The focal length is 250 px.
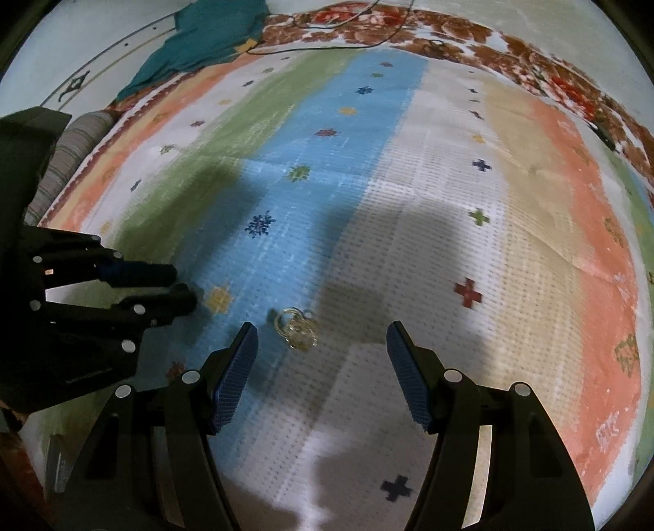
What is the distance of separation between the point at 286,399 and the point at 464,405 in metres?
0.089

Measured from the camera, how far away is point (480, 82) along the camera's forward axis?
0.274 m

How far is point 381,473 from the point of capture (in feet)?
0.299

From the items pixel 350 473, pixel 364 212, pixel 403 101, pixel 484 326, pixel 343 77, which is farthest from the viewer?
pixel 343 77

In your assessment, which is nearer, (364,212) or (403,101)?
(364,212)

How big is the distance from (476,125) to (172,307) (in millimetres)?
322

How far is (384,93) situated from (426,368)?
29.9 centimetres

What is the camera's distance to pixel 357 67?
296mm

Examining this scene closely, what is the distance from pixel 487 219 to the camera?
0.149 m

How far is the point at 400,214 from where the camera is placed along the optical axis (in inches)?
6.23

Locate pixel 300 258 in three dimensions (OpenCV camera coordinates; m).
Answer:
(-0.016, -0.005, 0.153)

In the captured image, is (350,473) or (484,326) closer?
(350,473)

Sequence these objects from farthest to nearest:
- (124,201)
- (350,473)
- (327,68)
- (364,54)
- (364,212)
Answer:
(364,54)
(327,68)
(124,201)
(364,212)
(350,473)

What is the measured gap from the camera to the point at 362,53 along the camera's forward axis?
336mm

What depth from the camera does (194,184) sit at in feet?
0.663

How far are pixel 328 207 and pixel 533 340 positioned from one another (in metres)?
0.162

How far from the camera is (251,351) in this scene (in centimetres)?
10.6

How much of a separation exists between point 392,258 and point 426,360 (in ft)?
0.238

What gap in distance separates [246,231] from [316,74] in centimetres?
29.0

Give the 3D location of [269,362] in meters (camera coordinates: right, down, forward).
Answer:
(-0.031, 0.052, 0.127)

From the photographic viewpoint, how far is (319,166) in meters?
0.191

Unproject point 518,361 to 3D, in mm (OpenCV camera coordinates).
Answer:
(110, 55, 106)

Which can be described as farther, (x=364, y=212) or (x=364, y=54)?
(x=364, y=54)
